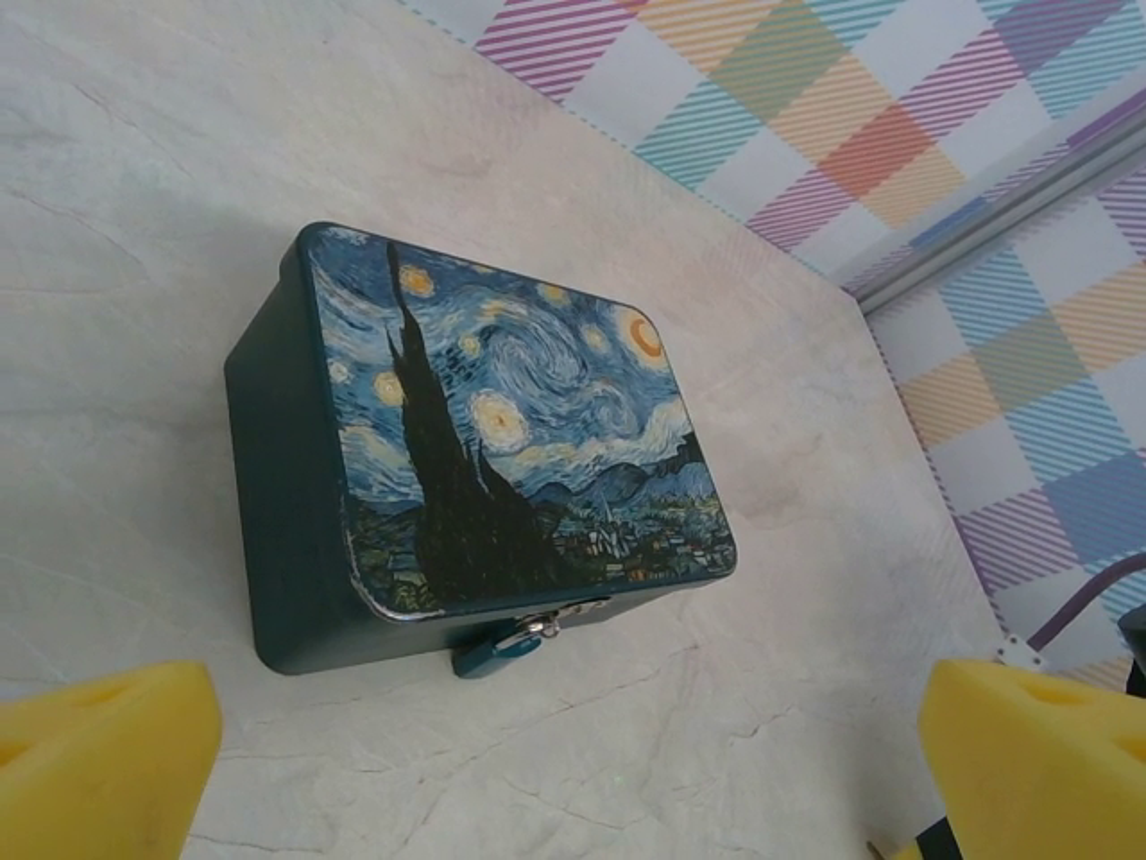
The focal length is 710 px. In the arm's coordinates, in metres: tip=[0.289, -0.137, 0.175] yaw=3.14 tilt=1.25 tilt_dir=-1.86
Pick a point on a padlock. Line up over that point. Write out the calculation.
Padlock: at (502, 645)
Spot straight below the gripper: (175, 852)
Gap right in the image ≈ 0.079 m
Gap up in the image ≈ 0.068 m
Image right, in the arm's axes = (cos(yaw), sin(yaw)) = (cos(3.14), sin(3.14)) = (-1.000, 0.002)
Image up, in the arm's axes = (-sin(yaw), cos(yaw)) = (-0.002, -1.000)
Move = gap right * image right + gap up * image up = 0.079 * (-1.000, 0.002) + 0.068 * (-0.002, -1.000) = (-0.079, -0.068) m
New position = tip + move = (0.289, -0.137) + (-0.079, -0.068) = (0.210, -0.205) m
Distance to move = sqrt((-0.079)^2 + (-0.068)^2) = 0.104 m
Lined up before the move (within 0.02 m)? 0.104 >= 0.02, so no
